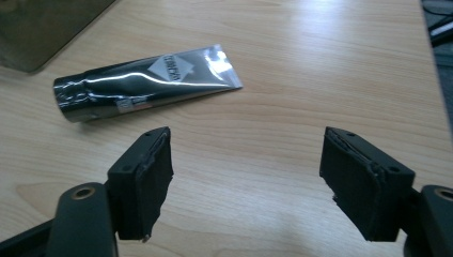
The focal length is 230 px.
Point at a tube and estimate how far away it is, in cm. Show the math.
Position in the image: (144, 81)
Edge pixels: (57, 102), (231, 65)
Size in pixels = sqrt((231 - 57)^2 + (102 - 65)^2) = 178 px
True size ≈ 14.7 cm
Depth = focal length * true size / size in pixels = 230 * 14.7 / 178 = 19.0 cm
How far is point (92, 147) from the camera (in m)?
0.19
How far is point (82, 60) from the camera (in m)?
0.25
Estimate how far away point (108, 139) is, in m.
0.19
